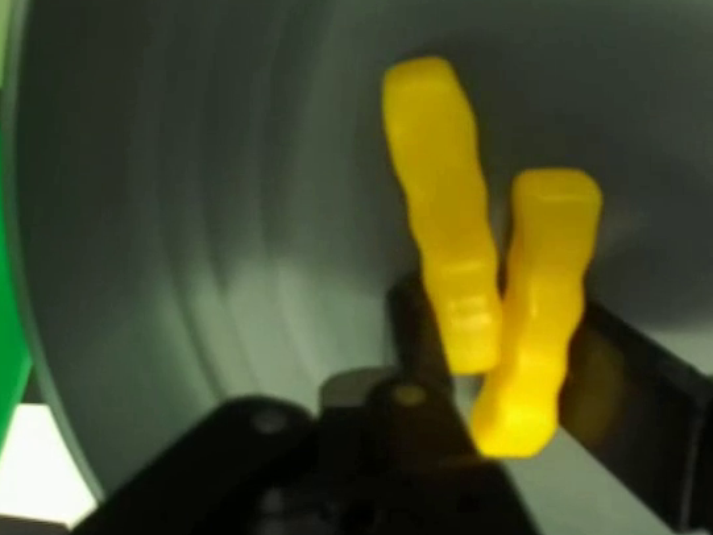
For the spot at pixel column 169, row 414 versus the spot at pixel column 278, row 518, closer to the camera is the spot at pixel column 278, row 518.
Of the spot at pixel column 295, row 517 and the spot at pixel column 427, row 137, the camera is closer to the spot at pixel column 295, row 517.
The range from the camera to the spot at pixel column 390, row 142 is 15.0 cm.
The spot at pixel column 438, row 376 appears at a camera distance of 13.6 cm.
